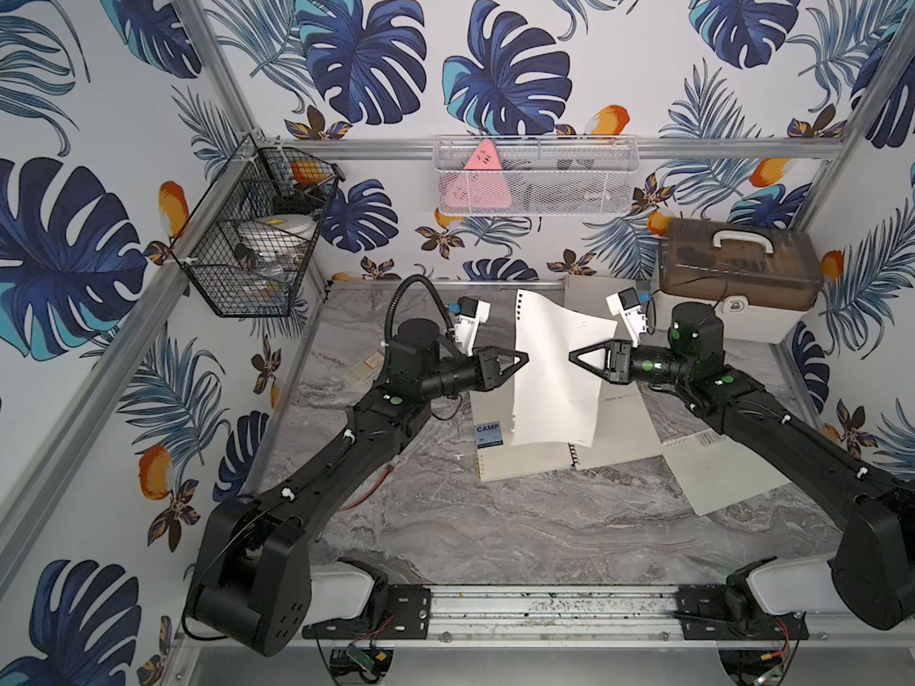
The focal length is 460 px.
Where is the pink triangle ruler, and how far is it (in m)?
(469, 189), 0.892 m
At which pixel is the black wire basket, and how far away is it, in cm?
(248, 248), 83.6 cm
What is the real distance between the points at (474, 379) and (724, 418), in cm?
34.9
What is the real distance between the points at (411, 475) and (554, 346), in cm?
39.9
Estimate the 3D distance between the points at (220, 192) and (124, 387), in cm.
40.1
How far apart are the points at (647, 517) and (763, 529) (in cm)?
20.9
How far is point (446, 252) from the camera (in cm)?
121.0
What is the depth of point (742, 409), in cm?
57.3
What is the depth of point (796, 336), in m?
1.14
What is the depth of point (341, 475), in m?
0.50
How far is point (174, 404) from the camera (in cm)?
74.5
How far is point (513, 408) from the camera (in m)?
0.75
